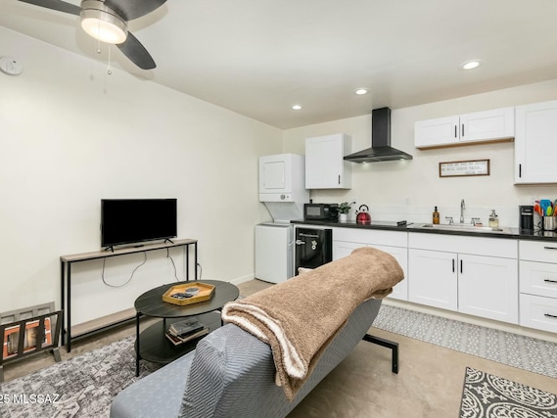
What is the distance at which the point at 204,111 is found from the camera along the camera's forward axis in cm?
369

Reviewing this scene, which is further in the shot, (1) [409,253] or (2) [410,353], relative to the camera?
(1) [409,253]

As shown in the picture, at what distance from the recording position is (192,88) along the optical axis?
3286 millimetres

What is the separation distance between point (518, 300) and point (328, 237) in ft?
6.65

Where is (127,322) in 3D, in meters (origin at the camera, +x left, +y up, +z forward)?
(1.51, -1.14, 2.85)

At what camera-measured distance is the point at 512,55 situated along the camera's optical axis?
240cm

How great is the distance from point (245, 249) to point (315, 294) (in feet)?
10.7

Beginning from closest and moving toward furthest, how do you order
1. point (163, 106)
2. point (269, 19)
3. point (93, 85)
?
point (269, 19) < point (93, 85) < point (163, 106)

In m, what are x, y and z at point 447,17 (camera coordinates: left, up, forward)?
(-1.20, 1.36, 1.93)

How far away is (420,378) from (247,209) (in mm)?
3068

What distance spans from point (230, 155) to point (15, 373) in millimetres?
3065

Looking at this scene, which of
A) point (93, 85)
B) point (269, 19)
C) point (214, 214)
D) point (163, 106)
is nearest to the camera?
point (269, 19)

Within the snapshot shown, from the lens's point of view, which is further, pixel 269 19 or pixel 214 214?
pixel 214 214

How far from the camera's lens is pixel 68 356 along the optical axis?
2332 millimetres

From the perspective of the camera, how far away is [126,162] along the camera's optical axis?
2957mm

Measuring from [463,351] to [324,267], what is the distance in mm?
1817

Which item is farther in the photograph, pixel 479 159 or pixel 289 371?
pixel 479 159

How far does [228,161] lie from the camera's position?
404 cm

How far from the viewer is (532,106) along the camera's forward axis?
2.71 m

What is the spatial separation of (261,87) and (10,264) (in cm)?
283

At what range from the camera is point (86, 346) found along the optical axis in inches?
98.8

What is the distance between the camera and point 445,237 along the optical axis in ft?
9.52

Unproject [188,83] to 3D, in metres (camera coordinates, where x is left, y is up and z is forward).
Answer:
(1.00, 1.40, 3.15)
